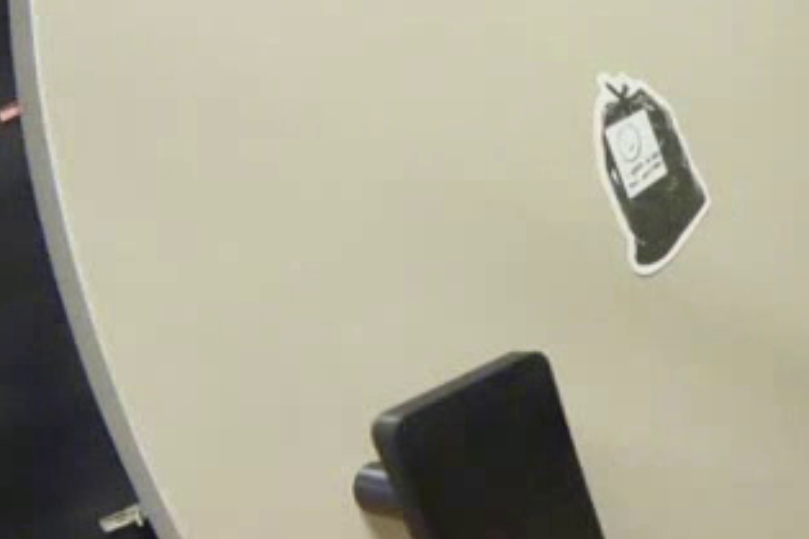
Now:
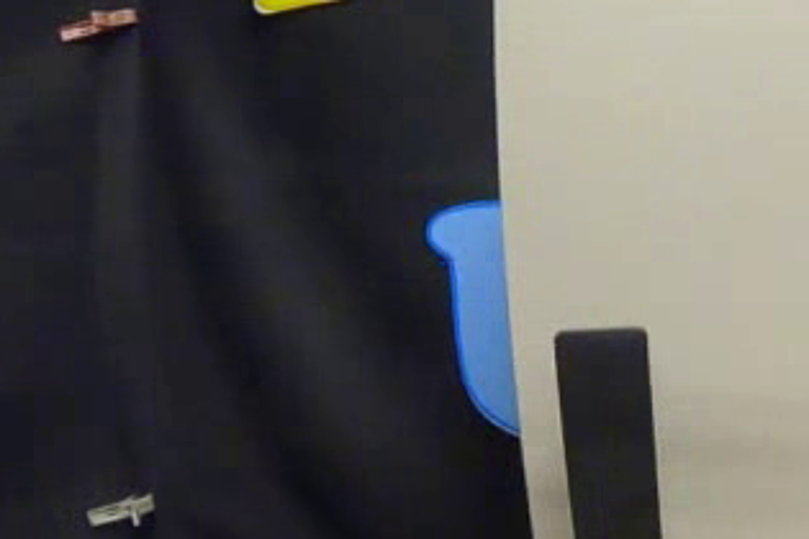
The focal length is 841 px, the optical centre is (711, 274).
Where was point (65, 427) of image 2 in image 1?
[65, 449]
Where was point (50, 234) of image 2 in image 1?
[21, 289]
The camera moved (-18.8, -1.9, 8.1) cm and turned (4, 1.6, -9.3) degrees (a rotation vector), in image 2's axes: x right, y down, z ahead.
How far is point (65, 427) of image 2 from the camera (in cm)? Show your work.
Match in image 1: (65, 449)
Lens distortion: too large to triangulate
Depth by eye ≈ 75.1 cm
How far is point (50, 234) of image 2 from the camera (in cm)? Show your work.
Match in image 1: (21, 289)
Lens distortion: too large to triangulate
Depth by eye ≈ 75.5 cm
